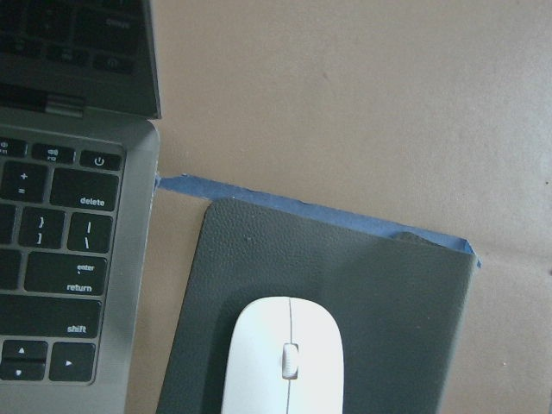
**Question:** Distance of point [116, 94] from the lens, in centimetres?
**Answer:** 15.5 centimetres.

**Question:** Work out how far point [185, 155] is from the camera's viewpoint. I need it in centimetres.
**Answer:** 19.8 centimetres.

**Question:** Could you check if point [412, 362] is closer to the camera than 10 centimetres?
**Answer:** No.

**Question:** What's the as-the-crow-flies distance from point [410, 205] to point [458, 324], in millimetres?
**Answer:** 76 millimetres.

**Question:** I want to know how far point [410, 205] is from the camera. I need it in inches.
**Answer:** 9.1 inches.

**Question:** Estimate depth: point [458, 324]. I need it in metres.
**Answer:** 0.235 metres.

